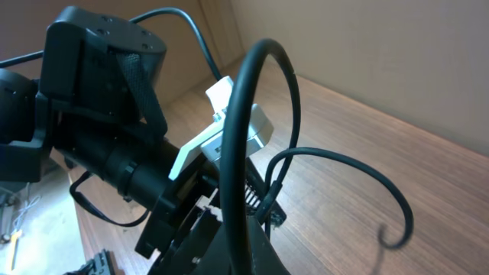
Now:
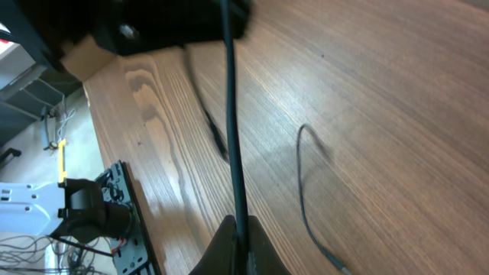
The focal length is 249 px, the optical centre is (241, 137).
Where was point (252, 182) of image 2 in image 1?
hidden
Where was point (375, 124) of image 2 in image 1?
[334, 204]
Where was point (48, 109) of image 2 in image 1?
[7, 197]
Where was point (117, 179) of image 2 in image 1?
[101, 269]
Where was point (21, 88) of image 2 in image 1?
out of view
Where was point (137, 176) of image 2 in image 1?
[122, 265]
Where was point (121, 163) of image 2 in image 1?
[105, 252]
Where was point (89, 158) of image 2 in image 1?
[47, 252]
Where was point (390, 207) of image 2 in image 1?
out of view
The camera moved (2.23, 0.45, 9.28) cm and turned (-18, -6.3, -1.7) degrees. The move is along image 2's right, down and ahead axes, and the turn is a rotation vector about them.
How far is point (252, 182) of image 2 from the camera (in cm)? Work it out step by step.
In image 1: hidden, so can't triangulate
Estimated depth ≈ 45.2 cm
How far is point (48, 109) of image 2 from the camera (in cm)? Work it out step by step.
In image 1: (7, 197)
Lens distortion: small
With the camera's turn undone = (7, 197) rotated by (18, 6.3, 1.7) degrees = (57, 110)
Shift in x = 57 - 48 = 9 px, too small to triangulate
Estimated depth ≈ 220.2 cm
